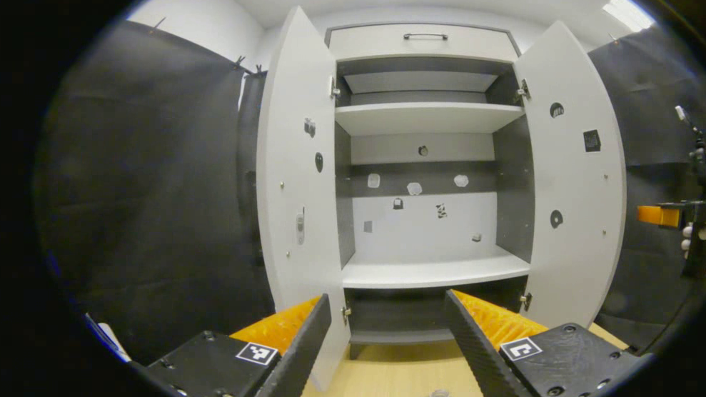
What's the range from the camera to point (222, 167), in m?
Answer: 0.919
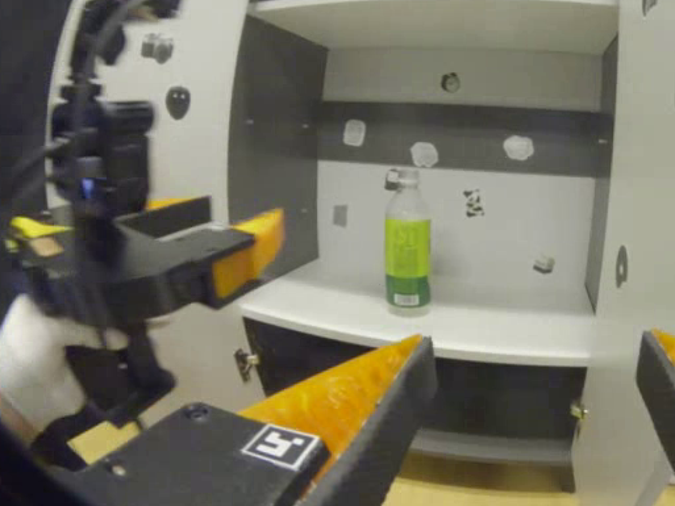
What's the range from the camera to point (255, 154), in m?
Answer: 0.591
